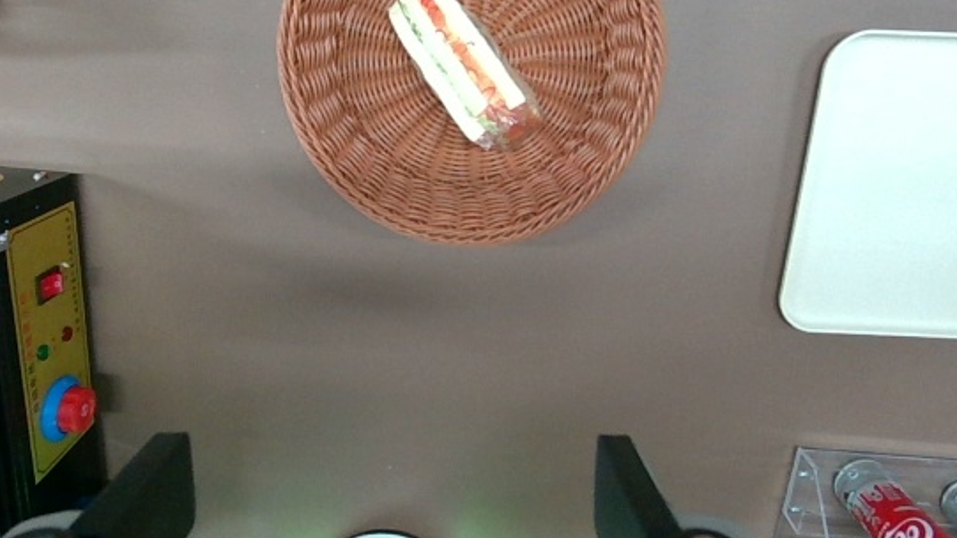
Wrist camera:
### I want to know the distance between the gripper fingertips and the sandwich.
35.2 cm.

